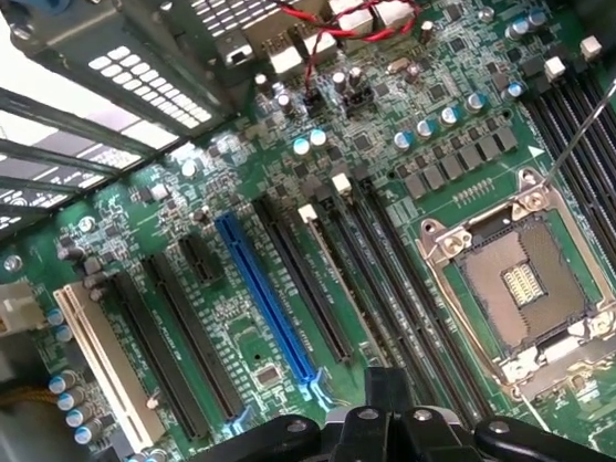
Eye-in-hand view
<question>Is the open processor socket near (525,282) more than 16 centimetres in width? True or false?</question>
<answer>False.</answer>
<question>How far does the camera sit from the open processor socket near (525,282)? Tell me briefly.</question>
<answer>Roughly 21.9 centimetres.</answer>
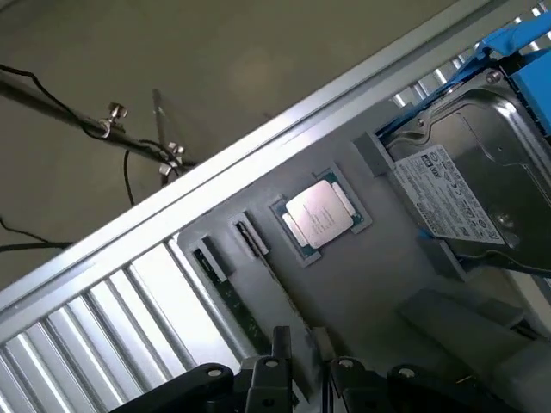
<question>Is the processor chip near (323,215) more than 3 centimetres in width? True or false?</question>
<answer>True.</answer>
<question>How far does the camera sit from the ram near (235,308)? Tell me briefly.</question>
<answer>Roughly 24.8 centimetres.</answer>
